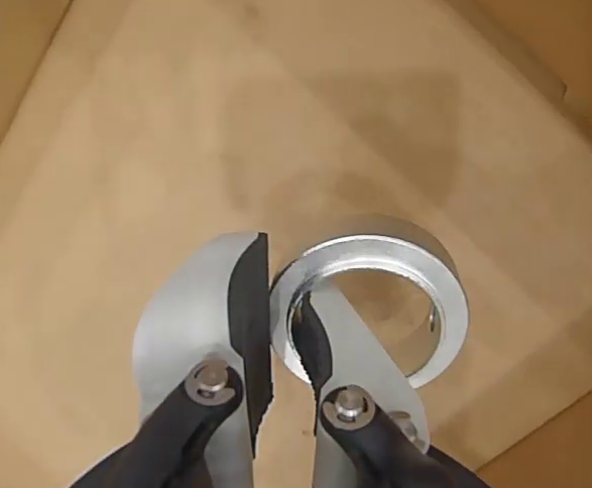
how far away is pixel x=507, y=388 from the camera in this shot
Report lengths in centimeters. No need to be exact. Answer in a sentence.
Pixel x=507, y=388 is at a depth of 15 cm.

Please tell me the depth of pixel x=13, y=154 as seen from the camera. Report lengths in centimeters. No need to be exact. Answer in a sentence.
Pixel x=13, y=154 has a depth from the camera of 17 cm.

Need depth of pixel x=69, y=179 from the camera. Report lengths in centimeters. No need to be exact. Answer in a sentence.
The z-distance from the camera to pixel x=69, y=179 is 17 cm.

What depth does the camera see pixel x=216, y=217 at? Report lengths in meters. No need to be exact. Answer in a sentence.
Pixel x=216, y=217 is at a depth of 0.16 m.

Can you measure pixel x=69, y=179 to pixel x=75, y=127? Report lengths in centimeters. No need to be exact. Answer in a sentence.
The real-world distance between pixel x=69, y=179 and pixel x=75, y=127 is approximately 2 cm.

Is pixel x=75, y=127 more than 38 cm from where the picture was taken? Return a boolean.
false

